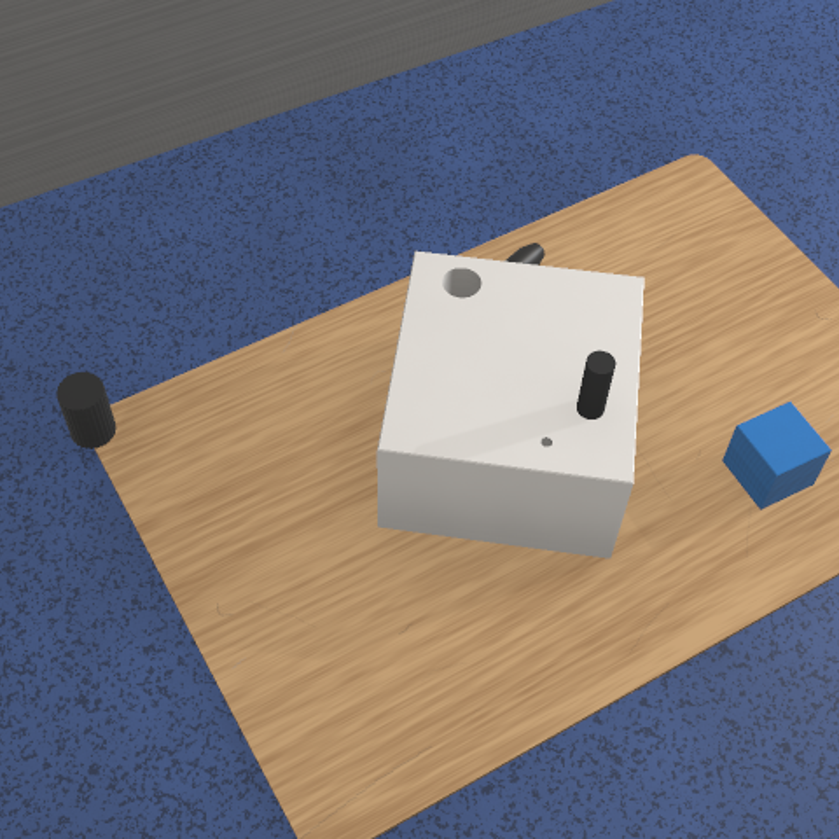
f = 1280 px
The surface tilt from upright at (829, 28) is 90 deg.
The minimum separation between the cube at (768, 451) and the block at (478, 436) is 4.2 cm.
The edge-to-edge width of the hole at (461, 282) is 1.5 cm.
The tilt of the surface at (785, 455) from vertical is 90 deg.
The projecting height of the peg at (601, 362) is 2.7 cm.
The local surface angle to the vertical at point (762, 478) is 0 deg.
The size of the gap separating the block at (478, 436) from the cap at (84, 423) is 11.3 cm.
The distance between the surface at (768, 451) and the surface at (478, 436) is 11.7 cm.
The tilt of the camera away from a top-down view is 35 deg.
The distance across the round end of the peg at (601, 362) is 1.0 cm.
